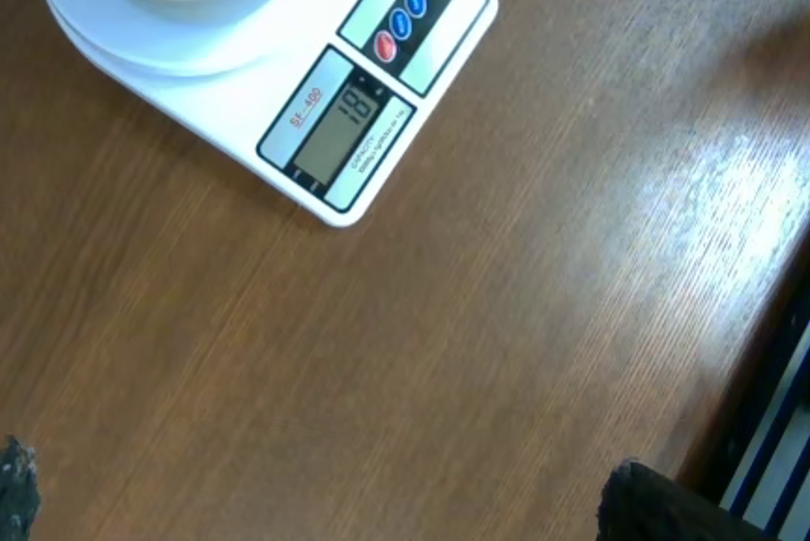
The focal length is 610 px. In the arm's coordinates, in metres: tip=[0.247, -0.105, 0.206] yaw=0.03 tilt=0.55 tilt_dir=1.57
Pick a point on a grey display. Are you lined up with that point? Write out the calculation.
Grey display: at (341, 126)
Where the gripper would land: (317, 381)
Error right in the picture: about 0.011 m
Error up in the picture: about 0.129 m
Picture right, in the arm's axes = (cos(yaw), sin(yaw)) = (cos(0.03), sin(0.03)) = (1.000, 0.030)
Picture up, in the arm's axes = (-sin(yaw), cos(yaw)) = (-0.030, 1.000)
Move = error right * picture right + error up * picture up = 0.011 * (1.000, 0.030) + 0.129 * (-0.030, 1.000) = (0.007, 0.129) m
Target = tip + move = (0.247, -0.105) + (0.007, 0.129) = (0.254, 0.024) m
Length of the move = sqrt(0.007^2 + 0.129^2) = 0.129 m
Lined up (within 0.02 m)? 0.129 >= 0.02, so no
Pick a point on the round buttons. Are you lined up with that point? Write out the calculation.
Round buttons: at (397, 23)
Where the gripper would land: (317, 381)
Error right in the picture: about 0.040 m
Error up in the picture: about 0.184 m
Picture right, in the arm's axes = (cos(yaw), sin(yaw)) = (cos(0.03), sin(0.03)) = (1.000, 0.030)
Picture up, in the arm's axes = (-sin(yaw), cos(yaw)) = (-0.030, 1.000)
Move = error right * picture right + error up * picture up = 0.040 * (1.000, 0.030) + 0.184 * (-0.030, 1.000) = (0.034, 0.185) m
Target = tip + move = (0.247, -0.105) + (0.034, 0.185) = (0.281, 0.080) m
Length of the move = sqrt(0.034^2 + 0.185^2) = 0.188 m
Lined up (within 0.02 m)? 0.188 >= 0.02, so no
